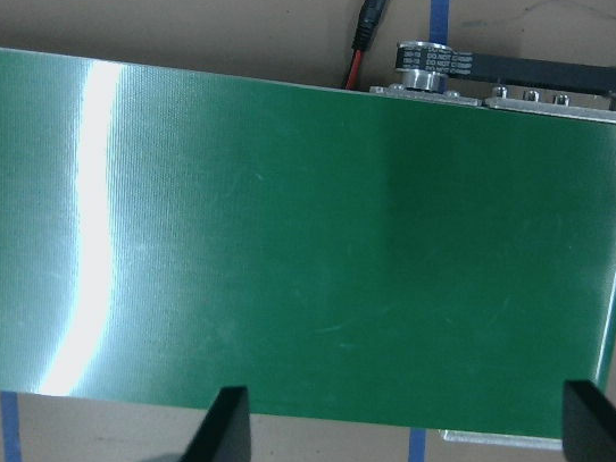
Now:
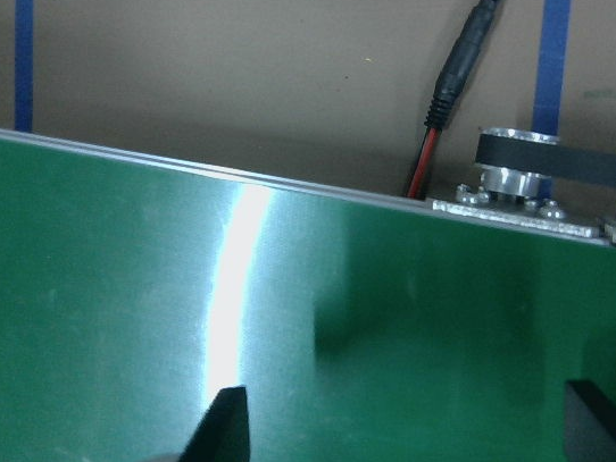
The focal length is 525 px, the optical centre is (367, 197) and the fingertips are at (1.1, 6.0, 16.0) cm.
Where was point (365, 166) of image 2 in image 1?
[307, 80]
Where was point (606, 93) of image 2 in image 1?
[477, 23]
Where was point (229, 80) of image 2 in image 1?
[188, 13]
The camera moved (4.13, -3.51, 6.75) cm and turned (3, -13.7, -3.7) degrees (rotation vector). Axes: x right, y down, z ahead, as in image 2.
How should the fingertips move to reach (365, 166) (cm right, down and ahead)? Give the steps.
Match in image 1: (307, 80)
Lens distortion: small
Without the rotation = (307, 80) rotated by (-3, 13.7, 3.7) degrees = (440, 109)
Parallax in x = 440 - 365 = 75 px
Pixels from centre = 440 - 367 = 73 px
Depth = (focal length × move right - pixels from centre × move ahead) / parallax = (525 × 4.13 - 73 × 6.75) / 75 = (2168.25 - 492.75) / 75 = 1675.5 / 75 = 22.3 cm
Right of the camera = (x - centre x) × depth / focal length = (365 - 367) × 22.3 / 525 = -0.1 cm
Down from the camera = (y - centre y) × depth / focal length = (166 - 197) × 22.3 / 525 = -1.3 cm
Offset = (right, down, depth) - fingertips = (-0.1, -1.3, 22.3) - (1.1, 6.0, 16.0) = (-1.2, -7.3, 6.3) cm
Between the fingers? no
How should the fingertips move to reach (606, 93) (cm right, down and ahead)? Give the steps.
Match in image 1: (477, 23)
Lens distortion: small
Without the rotation = (477, 23) rotated by (-3, 13.7, 3.7) degrees = (626, 52)
Parallax in y = 52 - 93 = -41 px
Pixels from centre = 52 - 197 = -145 px
Depth = (focal length × move down - pixels from centre × move ahead) / parallax = (525 × (-3.51) - (-145) × 6.75) / (-41) = (-1842.75 - (-978.75)) / (-41) = -864 / (-41) = 21.1 cm
Right of the camera = (x - centre x) × depth / focal length = (606 - 367) × 21.1 / 525 = 9.6 cm
Down from the camera = (y - centre y) × depth / focal length = (93 - 197) × 21.1 / 525 = -4.2 cm
Offset = (right, down, depth) - fingertips = (9.6, -4.2, 21.1) - (1.1, 6.0, 16.0) = (8.5, -10.2, 5.1) cm
Between the fingers? no
